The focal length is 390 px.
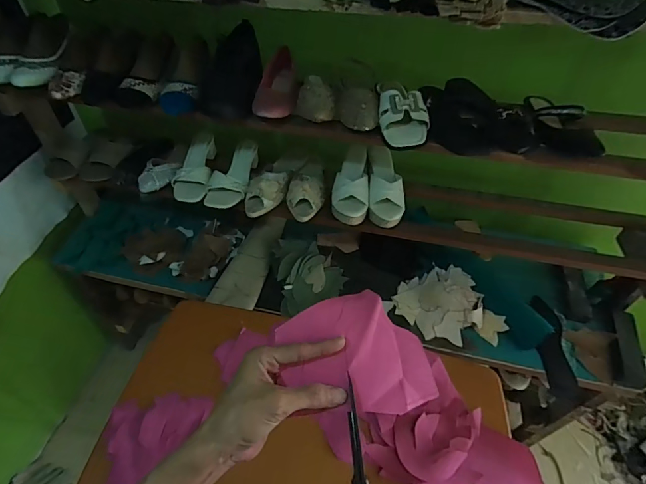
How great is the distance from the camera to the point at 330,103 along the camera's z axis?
2.360 ft

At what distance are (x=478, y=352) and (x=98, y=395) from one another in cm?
138.6

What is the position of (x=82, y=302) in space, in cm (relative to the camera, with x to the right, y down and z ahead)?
(-79.2, 20.0, 120.3)

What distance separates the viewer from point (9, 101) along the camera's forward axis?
2.548 feet

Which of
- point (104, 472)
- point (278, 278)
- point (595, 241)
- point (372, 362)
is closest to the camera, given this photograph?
point (372, 362)

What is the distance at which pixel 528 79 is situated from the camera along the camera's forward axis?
96.3 centimetres

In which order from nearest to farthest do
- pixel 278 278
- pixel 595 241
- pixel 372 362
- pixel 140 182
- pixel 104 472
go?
1. pixel 372 362
2. pixel 104 472
3. pixel 140 182
4. pixel 278 278
5. pixel 595 241

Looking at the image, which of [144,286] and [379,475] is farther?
[144,286]

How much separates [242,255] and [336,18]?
24.85 inches

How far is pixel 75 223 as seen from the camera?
1.17 m

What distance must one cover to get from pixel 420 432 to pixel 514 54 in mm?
841

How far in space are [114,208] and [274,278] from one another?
0.59 metres

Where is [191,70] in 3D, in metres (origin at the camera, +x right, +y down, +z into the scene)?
(-0.275, -0.355, 0.781)

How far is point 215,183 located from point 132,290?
52.6 cm

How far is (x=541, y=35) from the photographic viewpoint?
35.36 inches

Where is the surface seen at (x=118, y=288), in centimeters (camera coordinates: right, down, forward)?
(-65.2, 14.9, 117.8)

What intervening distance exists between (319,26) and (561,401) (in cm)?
122.1

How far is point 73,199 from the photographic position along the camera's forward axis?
1.16 m

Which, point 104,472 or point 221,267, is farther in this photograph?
point 221,267

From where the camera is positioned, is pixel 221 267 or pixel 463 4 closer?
pixel 463 4

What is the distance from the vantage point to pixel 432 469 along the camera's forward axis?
2.278ft

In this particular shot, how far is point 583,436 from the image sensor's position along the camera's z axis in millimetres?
1444

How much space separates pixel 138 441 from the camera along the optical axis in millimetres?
677
